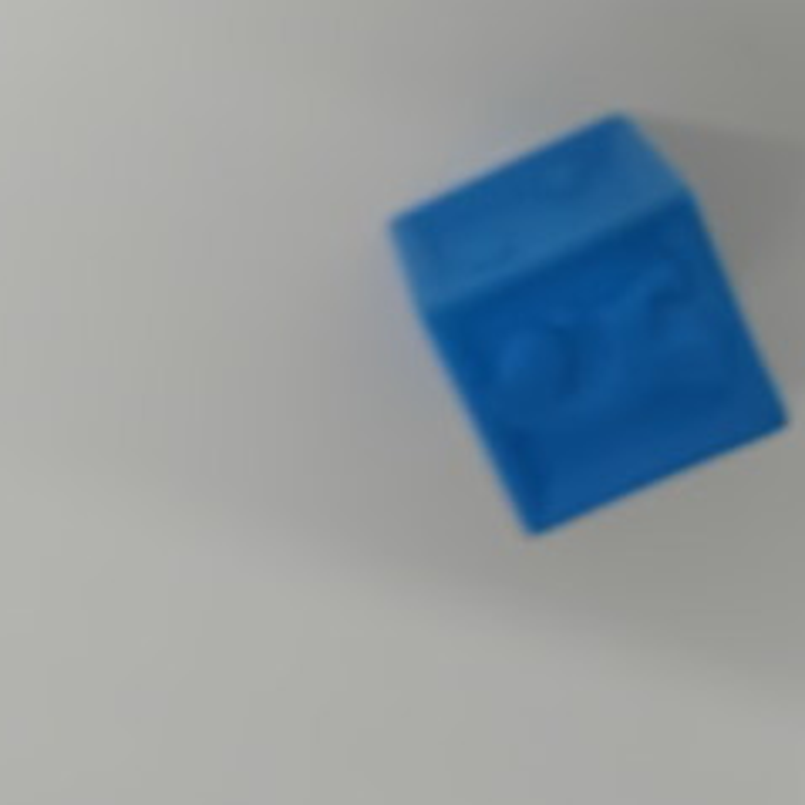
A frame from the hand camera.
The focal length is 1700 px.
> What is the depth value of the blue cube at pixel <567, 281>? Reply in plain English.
The blue cube at pixel <567, 281> lies at roughly 31.5 cm from the camera.
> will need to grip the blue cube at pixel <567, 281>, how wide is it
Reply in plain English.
To fit around the blue cube at pixel <567, 281>, the fingers should spread 5.3 cm.
